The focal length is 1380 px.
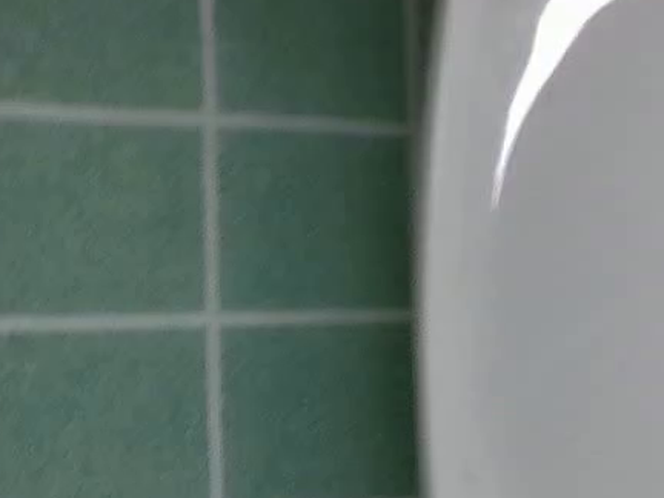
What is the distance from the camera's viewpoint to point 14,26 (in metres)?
0.263

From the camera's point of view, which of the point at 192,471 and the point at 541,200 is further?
the point at 541,200

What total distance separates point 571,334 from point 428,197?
5.3cm

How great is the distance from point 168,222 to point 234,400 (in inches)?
1.49

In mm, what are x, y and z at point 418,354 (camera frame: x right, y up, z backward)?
(17, -21, -269)

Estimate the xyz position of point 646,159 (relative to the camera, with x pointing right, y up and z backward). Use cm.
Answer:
(7.1, 2.0, -31.7)

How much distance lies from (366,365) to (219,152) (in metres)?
0.054

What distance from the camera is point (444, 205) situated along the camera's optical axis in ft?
0.921

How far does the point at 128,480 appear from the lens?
26.4cm

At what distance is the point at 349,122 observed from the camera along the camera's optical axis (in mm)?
293

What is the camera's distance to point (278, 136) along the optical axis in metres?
0.285

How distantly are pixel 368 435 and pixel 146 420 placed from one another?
4.8 centimetres

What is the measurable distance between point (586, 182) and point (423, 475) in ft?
0.267

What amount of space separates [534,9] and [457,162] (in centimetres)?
4.0

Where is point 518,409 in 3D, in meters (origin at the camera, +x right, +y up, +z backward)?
(0.040, -0.034, -0.296)

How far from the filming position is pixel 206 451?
27.1 cm

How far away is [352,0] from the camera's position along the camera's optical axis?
296 millimetres

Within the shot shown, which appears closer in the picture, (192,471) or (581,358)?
(192,471)

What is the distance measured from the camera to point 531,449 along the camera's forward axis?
296 millimetres

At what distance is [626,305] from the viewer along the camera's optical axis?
1.020 ft
